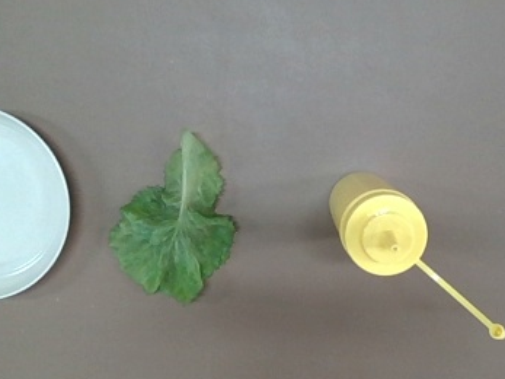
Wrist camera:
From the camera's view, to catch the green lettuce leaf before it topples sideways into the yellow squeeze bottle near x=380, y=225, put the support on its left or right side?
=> right
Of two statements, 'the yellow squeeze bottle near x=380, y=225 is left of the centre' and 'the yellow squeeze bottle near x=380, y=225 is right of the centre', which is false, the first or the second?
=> the first
